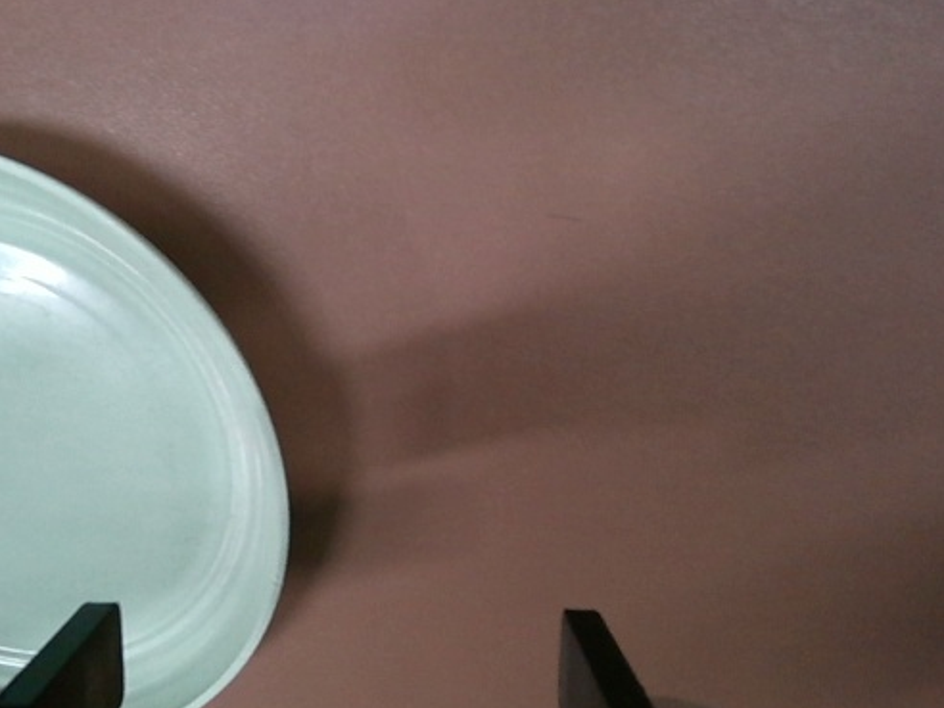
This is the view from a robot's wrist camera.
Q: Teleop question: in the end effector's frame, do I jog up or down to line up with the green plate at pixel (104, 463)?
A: up
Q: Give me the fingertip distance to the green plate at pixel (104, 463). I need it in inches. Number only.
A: 4.3
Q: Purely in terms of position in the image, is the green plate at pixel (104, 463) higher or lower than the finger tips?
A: higher
